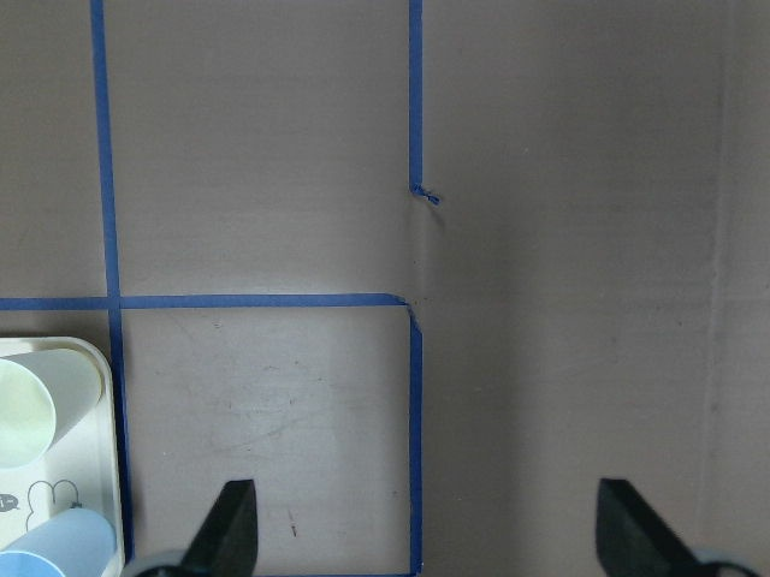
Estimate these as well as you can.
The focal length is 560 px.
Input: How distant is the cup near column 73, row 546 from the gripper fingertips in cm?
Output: 37.4cm
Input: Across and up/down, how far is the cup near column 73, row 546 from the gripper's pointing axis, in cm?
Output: 24.7cm to the left, 15.9cm down
